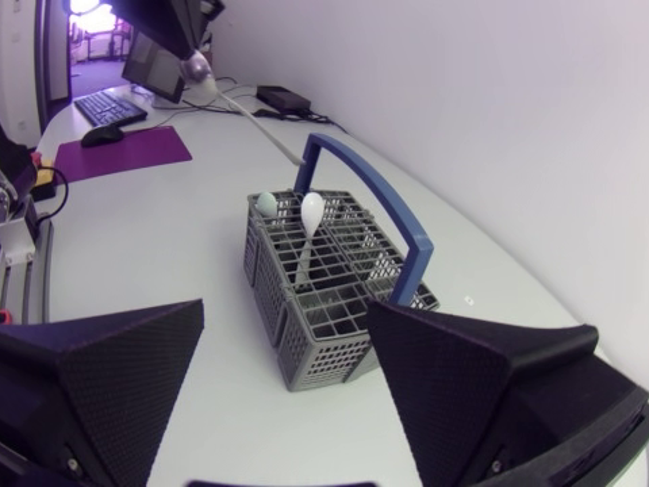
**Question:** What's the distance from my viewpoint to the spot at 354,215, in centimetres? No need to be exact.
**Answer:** 39 centimetres

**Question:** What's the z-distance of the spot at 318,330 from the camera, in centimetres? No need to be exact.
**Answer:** 26 centimetres

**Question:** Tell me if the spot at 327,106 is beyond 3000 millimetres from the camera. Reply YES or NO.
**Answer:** NO

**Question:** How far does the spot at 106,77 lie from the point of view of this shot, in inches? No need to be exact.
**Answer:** 118 inches

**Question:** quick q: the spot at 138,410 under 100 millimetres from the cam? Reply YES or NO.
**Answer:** YES

